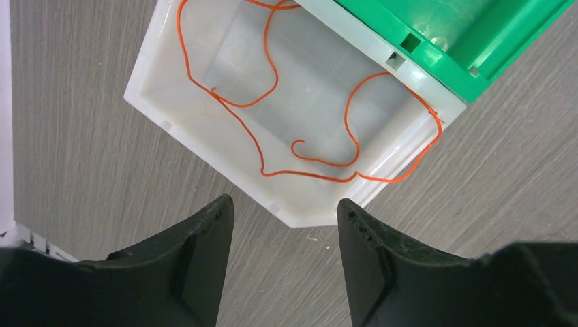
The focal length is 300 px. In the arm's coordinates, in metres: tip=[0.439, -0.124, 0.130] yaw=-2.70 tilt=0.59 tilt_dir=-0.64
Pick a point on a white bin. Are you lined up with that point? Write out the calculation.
White bin: at (328, 51)
Where the gripper would land: (324, 143)
Gap right in the picture ≈ 0.000 m
Gap up in the picture ≈ 0.072 m
Picture right, in the arm's axes = (cos(yaw), sin(yaw)) = (cos(-2.70), sin(-2.70)) = (-0.904, -0.427)
Picture up, in the arm's axes = (-sin(yaw), cos(yaw)) = (0.427, -0.904)
Move = gap right × picture right + gap up × picture up = 0.000 × (-0.904, -0.427) + 0.072 × (0.427, -0.904) = (0.031, -0.065) m
New position = tip + move = (0.439, -0.124) + (0.031, -0.065) = (0.470, -0.189) m
Length of the move = √(0.031² + (-0.065)²) = 0.072 m
Lined up (within 0.02 m)? 0.072 ≥ 0.02, so no
